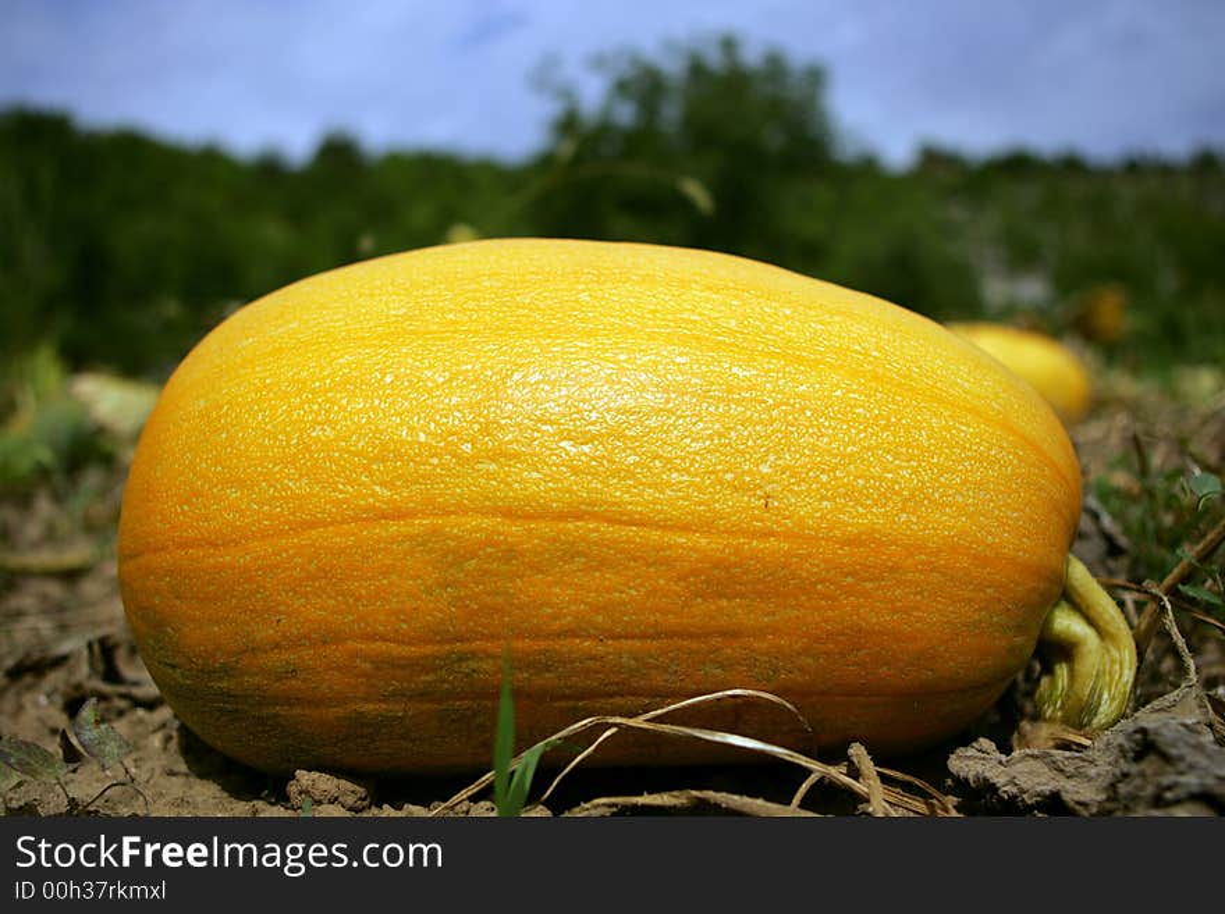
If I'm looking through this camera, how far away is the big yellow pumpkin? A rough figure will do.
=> 454 millimeters.
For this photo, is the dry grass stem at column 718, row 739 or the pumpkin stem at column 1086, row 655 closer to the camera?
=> The dry grass stem.
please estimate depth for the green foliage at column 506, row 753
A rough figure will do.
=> 418 millimeters.
